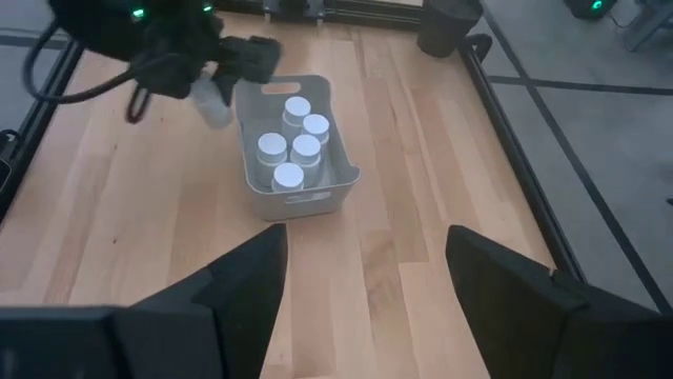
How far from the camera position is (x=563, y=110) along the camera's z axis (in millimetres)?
2171

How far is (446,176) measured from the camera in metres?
0.548

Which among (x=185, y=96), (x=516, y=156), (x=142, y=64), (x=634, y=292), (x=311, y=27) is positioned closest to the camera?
(x=142, y=64)

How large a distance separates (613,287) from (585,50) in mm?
2036

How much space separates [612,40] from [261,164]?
3.572 m

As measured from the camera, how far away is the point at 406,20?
29.49 inches

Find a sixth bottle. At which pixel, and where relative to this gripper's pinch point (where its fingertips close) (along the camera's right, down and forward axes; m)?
(211, 105), offset (-0.151, -0.113, 0.279)

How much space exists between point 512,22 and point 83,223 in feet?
10.378

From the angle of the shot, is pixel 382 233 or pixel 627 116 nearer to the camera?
pixel 382 233

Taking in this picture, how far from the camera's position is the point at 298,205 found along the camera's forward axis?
0.431m

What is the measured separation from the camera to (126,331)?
0.036 m

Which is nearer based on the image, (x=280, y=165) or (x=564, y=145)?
(x=280, y=165)

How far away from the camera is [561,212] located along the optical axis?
169.4 cm

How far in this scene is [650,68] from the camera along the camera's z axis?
264.0cm

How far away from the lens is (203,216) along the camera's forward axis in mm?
440

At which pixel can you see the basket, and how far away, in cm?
[305,195], 40.9 cm

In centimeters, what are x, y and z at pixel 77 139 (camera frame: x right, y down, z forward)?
(-35.7, -6.8, 46.8)

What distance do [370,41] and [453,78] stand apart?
18.8 cm

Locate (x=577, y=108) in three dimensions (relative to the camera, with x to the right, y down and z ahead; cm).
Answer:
(158.6, -52.0, 220.6)
